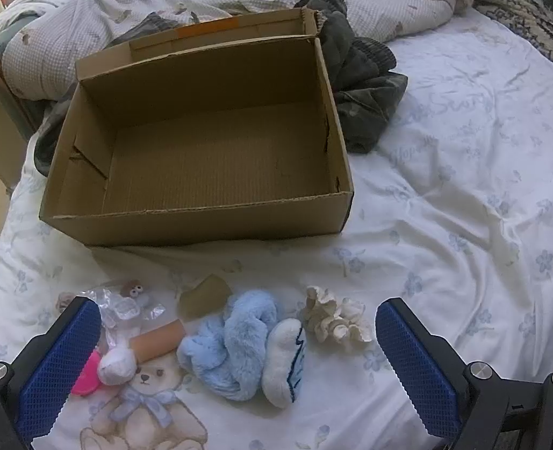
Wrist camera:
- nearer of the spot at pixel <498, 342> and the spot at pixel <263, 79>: spot at pixel <498, 342>
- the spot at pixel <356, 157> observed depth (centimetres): 39.1
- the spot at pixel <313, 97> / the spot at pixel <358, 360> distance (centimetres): 29.8
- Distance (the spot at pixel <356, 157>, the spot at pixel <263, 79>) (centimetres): 14.5
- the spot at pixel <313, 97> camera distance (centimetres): 38.4
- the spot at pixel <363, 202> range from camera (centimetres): 34.9
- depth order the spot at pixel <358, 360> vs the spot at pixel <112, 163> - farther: spot at pixel <112, 163>
